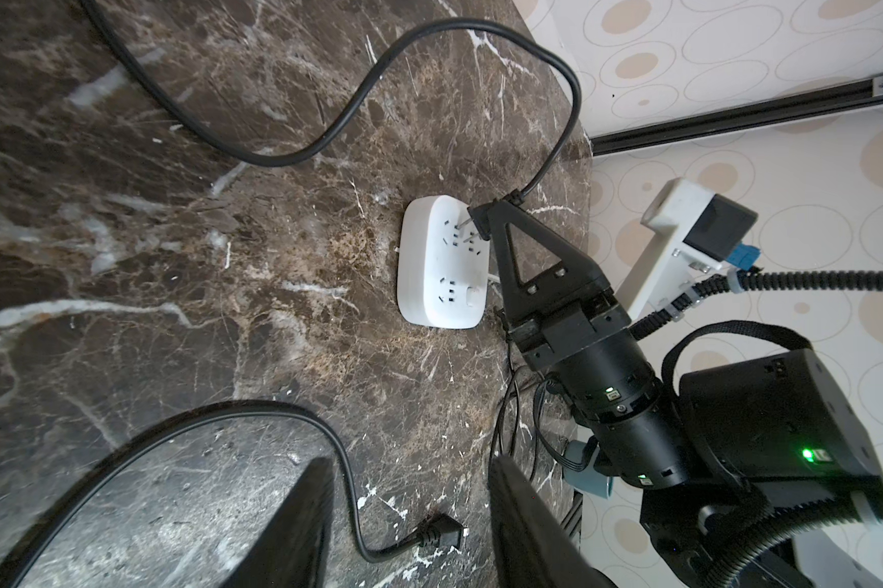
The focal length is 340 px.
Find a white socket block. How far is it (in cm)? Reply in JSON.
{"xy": [440, 272], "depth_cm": 26.0}
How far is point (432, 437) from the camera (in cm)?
30.8
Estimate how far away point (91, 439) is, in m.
0.133
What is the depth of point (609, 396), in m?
0.224
